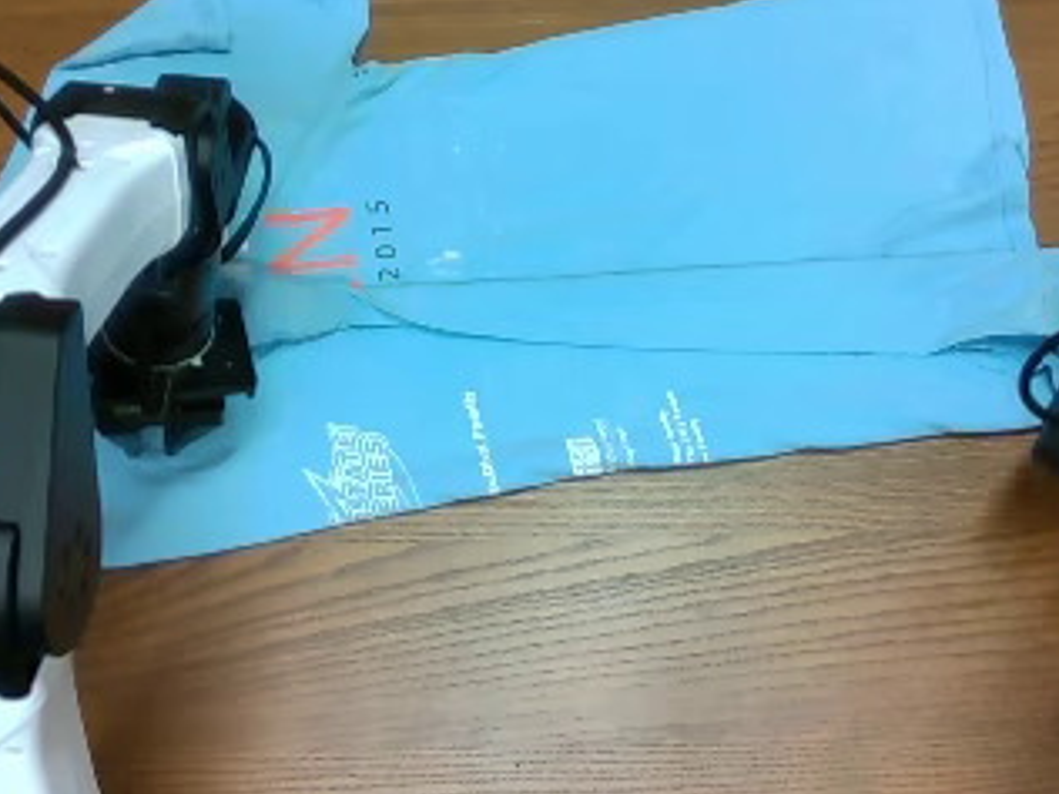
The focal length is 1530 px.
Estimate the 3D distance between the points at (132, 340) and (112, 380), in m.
0.041
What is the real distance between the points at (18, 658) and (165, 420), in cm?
32.5
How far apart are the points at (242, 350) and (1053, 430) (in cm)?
44.1
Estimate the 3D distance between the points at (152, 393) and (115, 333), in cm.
4.3
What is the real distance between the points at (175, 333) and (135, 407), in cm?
5.5
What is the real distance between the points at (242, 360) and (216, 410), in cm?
3.2
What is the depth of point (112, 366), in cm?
82.2
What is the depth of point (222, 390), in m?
0.834
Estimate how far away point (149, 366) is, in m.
0.808
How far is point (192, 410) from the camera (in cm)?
84.6
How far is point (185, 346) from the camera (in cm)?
80.5
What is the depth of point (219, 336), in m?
0.856
